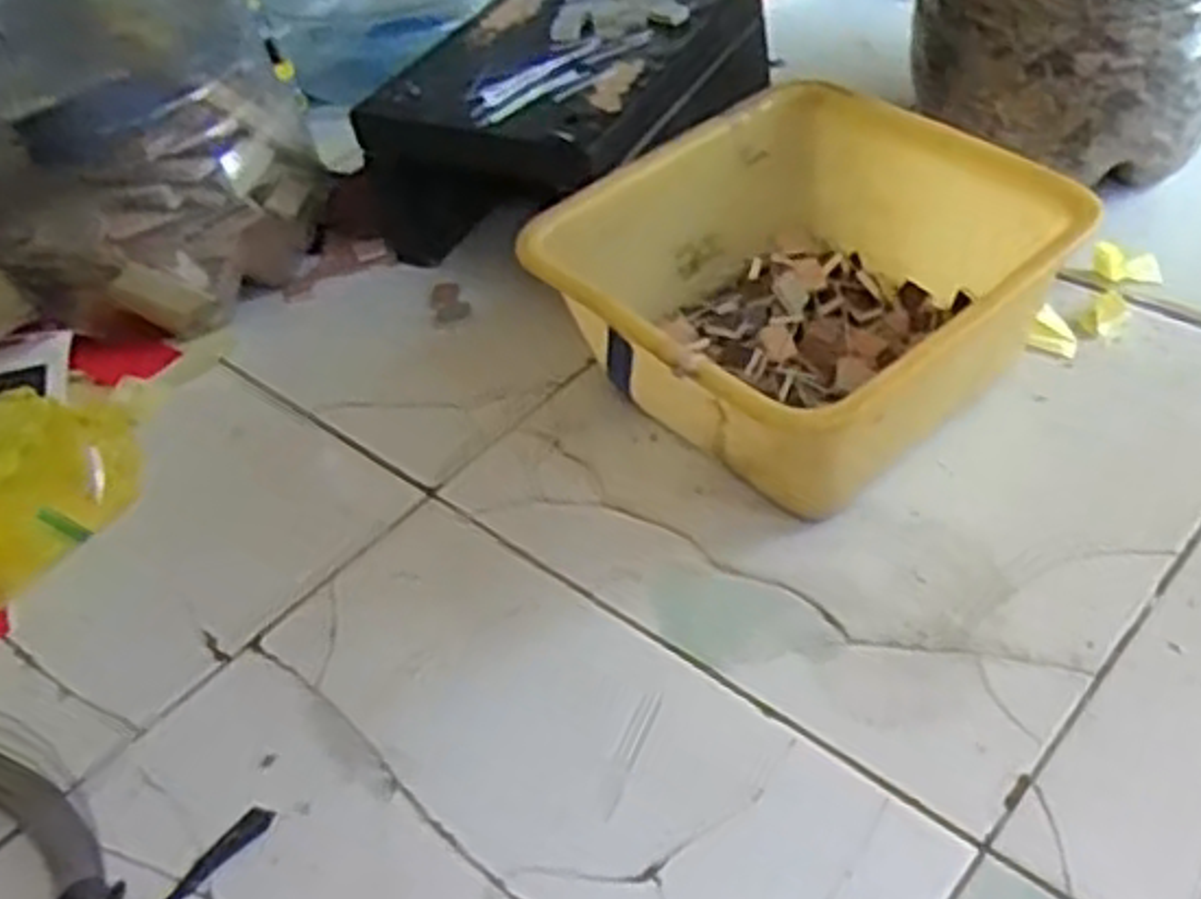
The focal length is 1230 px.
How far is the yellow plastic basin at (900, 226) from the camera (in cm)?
78.2
